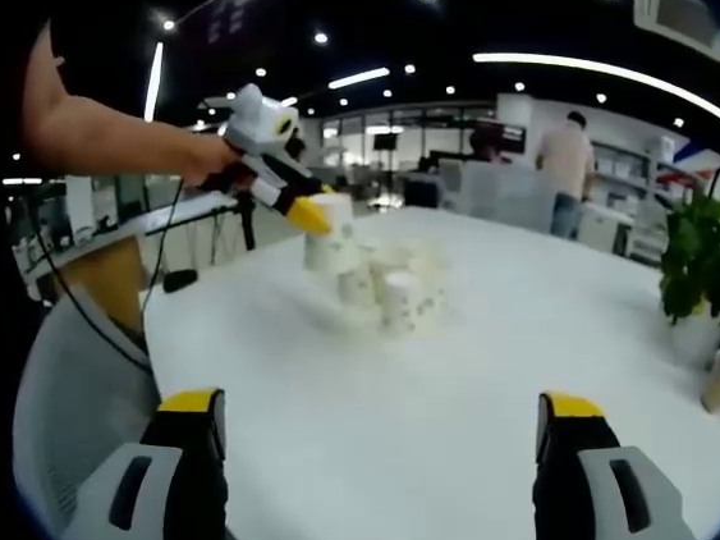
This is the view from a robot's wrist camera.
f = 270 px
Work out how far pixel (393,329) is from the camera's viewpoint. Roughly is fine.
Pixel (393,329) has a depth from the camera of 37 cm.

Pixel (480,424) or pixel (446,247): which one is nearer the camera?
Between pixel (480,424) and pixel (446,247), the one that comes first in depth is pixel (480,424).

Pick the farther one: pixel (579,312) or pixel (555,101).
Of pixel (579,312) and pixel (555,101), the more distant from the viewpoint is pixel (555,101).

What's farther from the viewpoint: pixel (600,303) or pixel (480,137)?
Between pixel (600,303) and pixel (480,137), the object deeper in the scene is pixel (480,137).

